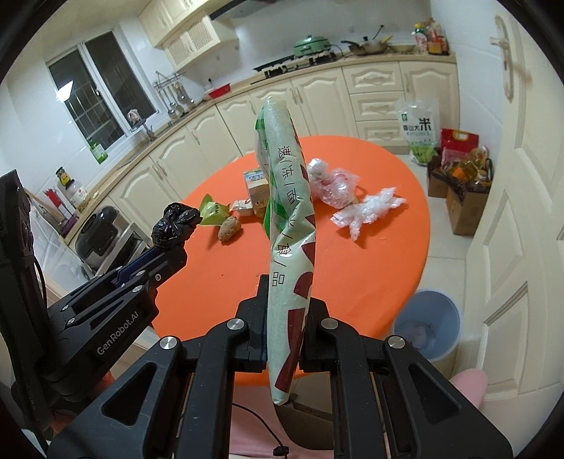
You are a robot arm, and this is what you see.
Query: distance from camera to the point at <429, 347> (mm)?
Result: 599 mm.
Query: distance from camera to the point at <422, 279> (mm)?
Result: 834 mm.
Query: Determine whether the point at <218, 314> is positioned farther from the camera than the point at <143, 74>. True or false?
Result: False.
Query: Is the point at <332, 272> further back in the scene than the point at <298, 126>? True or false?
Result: False.
